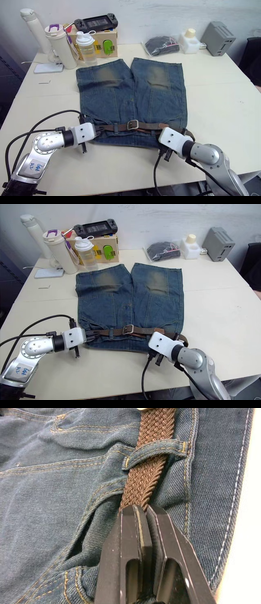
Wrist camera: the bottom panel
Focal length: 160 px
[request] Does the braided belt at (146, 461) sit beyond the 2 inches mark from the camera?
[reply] yep
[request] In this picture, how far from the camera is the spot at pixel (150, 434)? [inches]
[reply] approx. 4.8 inches
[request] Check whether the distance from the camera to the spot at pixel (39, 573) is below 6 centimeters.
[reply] nope
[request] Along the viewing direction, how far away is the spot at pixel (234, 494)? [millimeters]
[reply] approx. 94 millimeters
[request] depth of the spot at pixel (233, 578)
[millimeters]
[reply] approx. 89 millimeters
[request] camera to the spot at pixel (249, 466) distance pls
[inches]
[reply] approx. 4.2 inches
